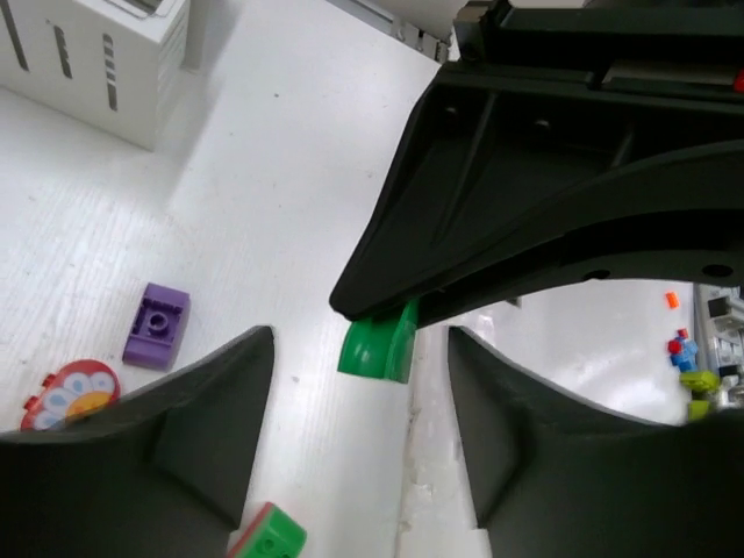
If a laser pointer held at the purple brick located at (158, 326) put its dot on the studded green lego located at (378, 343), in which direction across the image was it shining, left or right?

right

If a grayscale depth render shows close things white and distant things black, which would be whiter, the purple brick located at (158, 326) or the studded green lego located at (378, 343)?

the studded green lego

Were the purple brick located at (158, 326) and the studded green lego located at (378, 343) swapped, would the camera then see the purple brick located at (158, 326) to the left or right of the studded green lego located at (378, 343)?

right

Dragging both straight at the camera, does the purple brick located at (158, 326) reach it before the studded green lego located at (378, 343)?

no

